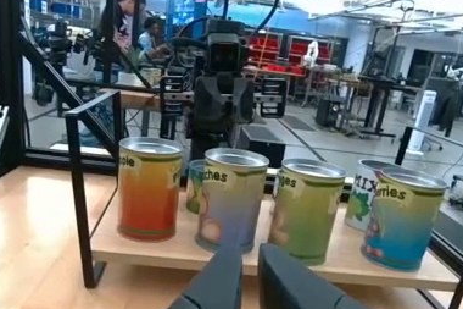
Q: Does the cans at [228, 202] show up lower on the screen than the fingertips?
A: no
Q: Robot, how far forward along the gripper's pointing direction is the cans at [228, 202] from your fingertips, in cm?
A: about 28.5 cm
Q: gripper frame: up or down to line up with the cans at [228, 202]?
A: down
